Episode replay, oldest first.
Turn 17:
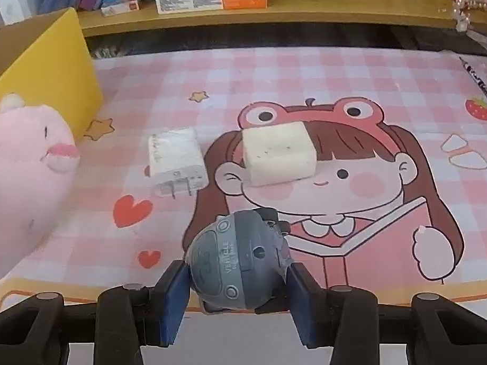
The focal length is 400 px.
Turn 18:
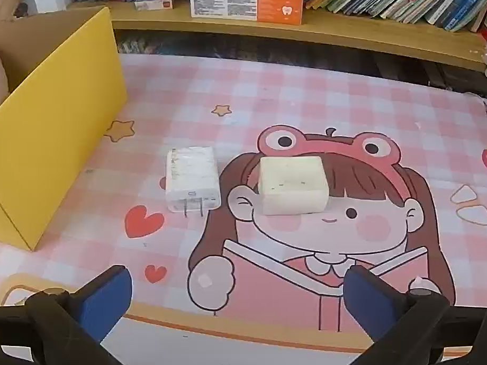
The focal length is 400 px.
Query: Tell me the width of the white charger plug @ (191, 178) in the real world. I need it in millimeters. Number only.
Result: 43
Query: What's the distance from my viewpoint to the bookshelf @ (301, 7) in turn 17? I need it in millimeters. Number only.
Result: 471
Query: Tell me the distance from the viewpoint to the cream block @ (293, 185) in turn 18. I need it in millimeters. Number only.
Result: 310
